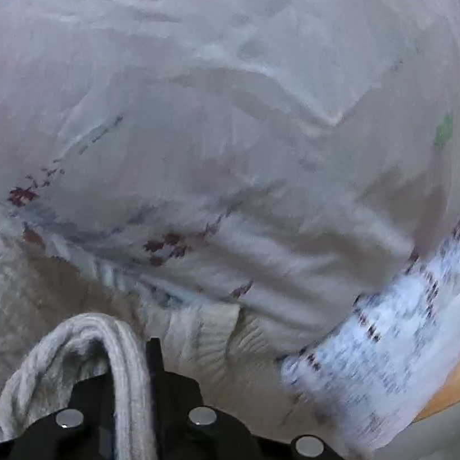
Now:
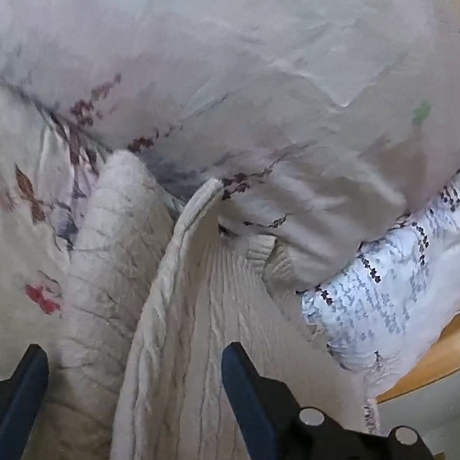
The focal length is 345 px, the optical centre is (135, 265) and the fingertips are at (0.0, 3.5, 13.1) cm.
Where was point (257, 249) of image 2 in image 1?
[215, 322]
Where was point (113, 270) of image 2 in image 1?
out of view
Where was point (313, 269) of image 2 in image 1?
[294, 337]
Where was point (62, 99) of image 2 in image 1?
out of view
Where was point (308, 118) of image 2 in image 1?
[271, 144]
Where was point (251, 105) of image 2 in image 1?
[167, 129]
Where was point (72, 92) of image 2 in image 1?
out of view
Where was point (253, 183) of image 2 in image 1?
[194, 245]
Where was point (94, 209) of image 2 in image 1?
out of view
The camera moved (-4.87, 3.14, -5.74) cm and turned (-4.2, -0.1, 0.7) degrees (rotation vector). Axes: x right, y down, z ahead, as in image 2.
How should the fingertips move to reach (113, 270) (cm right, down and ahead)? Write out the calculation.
Match in image 1: out of view, so can't triangulate
Depth by eye: about 14.1 cm
Right of the camera = (x - centre x) * depth / focal length = (113 - 135) * 14.1 / 345 = -0.9 cm
Down from the camera = (y - centre y) * depth / focal length = (270 - 265) * 14.1 / 345 = 0.2 cm
Offset = (right, down, depth) - fingertips = (-0.9, 0.2, 14.1) - (0.0, 3.5, 13.1) = (-0.9, -3.3, 1.0) cm
If I closed now, would that point be between the fingertips? no
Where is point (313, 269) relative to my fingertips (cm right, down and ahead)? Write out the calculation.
Match in image 1: (294, 337)
Lens distortion: too large to triangulate
Depth by eye: about 29.6 cm
Right of the camera: about 16.8 cm
Down from the camera: about 0.3 cm
Offset = (right, down, depth) - fingertips = (16.8, 0.3, 29.6) - (0.0, 3.5, 13.1) = (16.8, -3.2, 16.5) cm
If I closed now, would that point be between the fingertips? no
